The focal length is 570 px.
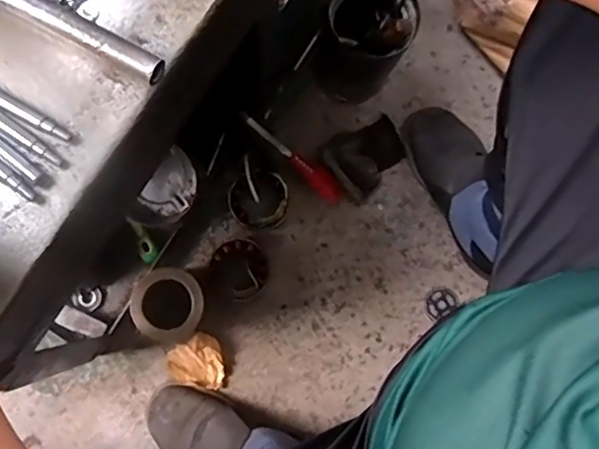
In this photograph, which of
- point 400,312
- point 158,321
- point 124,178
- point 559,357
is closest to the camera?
point 559,357

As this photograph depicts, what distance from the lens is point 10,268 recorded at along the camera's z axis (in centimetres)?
38.5

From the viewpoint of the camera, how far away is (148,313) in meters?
0.68

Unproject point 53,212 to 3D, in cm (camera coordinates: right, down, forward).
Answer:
(-17.5, -0.8, 39.2)

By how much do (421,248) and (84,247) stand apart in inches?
19.17

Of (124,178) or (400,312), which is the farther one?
(400,312)

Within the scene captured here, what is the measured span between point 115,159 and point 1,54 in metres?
0.37

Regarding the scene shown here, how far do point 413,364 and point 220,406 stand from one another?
0.38 meters

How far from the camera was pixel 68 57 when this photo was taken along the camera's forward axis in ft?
1.33

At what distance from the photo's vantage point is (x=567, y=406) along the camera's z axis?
1.052 ft

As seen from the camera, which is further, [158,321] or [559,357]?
[158,321]

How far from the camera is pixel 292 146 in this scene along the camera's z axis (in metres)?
0.87

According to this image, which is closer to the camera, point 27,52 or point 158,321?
point 27,52

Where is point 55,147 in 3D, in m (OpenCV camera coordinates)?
(-0.175, -0.055, 0.394)

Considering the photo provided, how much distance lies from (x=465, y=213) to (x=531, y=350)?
446mm

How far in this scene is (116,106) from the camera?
0.40 metres

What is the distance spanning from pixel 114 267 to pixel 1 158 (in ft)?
1.38

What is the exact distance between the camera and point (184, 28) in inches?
16.43

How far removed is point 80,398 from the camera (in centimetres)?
78.7

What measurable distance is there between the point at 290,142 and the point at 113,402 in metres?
0.45

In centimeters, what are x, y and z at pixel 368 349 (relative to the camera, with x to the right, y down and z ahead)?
(9.6, 17.9, 83.8)

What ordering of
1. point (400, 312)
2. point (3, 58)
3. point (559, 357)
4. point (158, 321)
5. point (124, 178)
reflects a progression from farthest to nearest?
point (400, 312), point (124, 178), point (158, 321), point (3, 58), point (559, 357)

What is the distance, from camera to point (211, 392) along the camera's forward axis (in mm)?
788
